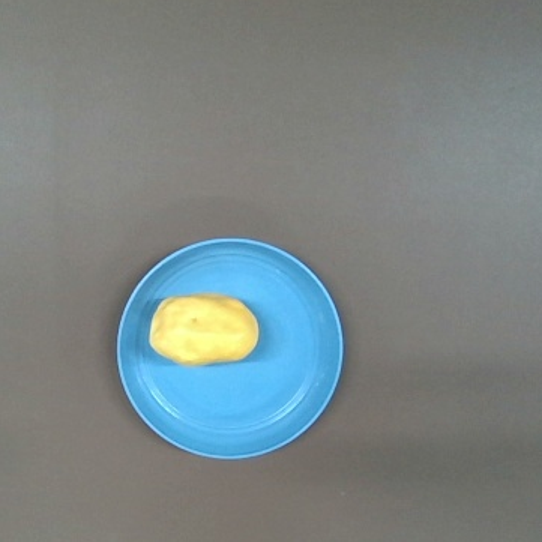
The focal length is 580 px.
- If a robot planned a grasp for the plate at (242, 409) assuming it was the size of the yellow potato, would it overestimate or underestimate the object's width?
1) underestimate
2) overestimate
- 1
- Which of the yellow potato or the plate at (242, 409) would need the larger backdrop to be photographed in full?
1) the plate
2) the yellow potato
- 1
